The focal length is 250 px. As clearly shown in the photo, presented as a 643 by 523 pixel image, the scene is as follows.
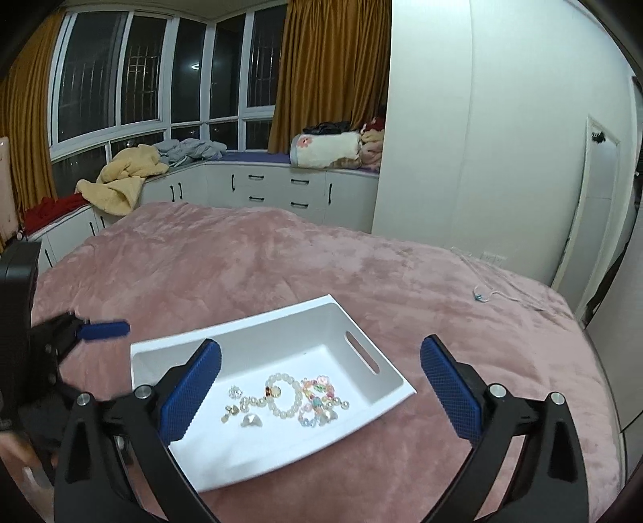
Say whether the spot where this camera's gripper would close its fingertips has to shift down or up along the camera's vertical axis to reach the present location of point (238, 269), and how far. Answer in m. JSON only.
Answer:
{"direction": "up", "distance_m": 0.033}

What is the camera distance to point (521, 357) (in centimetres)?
34.2

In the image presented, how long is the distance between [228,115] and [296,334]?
2.668 m

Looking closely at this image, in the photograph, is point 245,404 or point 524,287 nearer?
point 245,404

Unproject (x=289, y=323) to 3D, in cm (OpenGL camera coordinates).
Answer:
(-4.4, -7.5, -32.8)

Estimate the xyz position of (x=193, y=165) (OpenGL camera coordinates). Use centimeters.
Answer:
(-102.4, 81.4, -165.4)

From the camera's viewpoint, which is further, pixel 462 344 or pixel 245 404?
pixel 462 344

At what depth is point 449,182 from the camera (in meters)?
1.017

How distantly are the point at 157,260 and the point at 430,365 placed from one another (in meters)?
0.672

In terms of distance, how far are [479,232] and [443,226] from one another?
216 mm

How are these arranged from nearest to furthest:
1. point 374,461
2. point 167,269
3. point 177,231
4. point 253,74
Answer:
point 374,461 → point 167,269 → point 177,231 → point 253,74

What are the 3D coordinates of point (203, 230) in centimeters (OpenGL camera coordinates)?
(-32.7, 10.3, -62.2)

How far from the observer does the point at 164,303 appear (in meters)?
0.377

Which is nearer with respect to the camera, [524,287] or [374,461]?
[374,461]

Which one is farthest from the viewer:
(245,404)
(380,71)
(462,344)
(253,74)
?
(253,74)

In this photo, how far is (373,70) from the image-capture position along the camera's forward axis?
137.5cm

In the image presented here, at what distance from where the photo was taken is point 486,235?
1.089 meters

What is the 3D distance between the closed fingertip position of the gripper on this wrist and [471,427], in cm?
8.8

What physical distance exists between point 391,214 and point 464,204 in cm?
39.0

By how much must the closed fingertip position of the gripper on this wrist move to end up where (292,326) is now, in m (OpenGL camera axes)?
(-0.042, -0.044, -0.206)

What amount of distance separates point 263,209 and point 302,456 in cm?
67.4

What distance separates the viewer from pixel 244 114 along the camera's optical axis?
2.032 metres

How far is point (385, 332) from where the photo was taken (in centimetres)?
42.5

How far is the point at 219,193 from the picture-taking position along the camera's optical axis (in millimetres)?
1838

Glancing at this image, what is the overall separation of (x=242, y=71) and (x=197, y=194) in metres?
1.369

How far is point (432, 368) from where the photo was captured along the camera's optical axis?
96mm

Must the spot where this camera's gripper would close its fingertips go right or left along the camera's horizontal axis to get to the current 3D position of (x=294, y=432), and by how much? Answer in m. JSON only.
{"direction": "left", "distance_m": 0.037}
